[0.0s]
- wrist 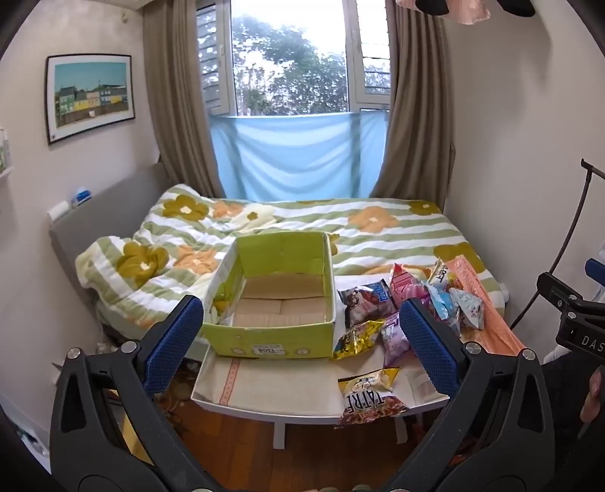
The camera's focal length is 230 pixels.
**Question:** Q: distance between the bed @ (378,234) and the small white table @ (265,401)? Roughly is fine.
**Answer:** roughly 3 feet

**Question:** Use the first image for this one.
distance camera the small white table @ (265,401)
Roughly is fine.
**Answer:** roughly 1 foot

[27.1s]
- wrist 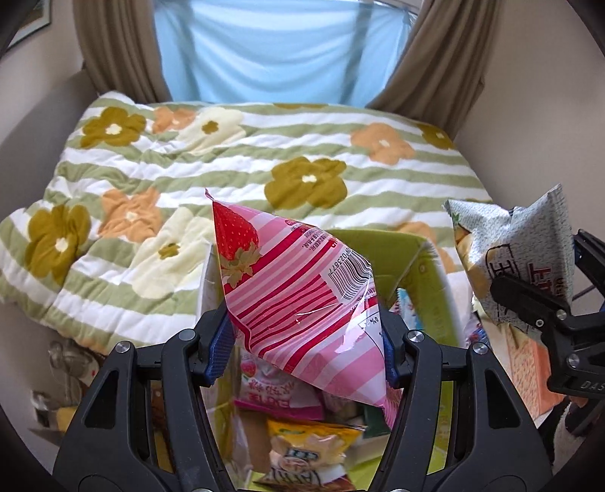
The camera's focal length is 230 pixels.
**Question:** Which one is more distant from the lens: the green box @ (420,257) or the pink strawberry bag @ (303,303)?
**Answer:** the green box

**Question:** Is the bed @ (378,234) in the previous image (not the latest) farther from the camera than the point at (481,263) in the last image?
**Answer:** yep

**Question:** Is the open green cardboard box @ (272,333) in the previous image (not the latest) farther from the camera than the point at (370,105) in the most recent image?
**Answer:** nope

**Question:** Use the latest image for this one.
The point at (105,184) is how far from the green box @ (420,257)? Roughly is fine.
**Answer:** roughly 3 feet

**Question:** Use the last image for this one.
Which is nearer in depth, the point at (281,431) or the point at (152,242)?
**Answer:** the point at (281,431)

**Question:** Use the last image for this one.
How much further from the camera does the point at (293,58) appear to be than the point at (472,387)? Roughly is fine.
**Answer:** roughly 3 feet

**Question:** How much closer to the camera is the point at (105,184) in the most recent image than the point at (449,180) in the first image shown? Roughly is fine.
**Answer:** 3 feet

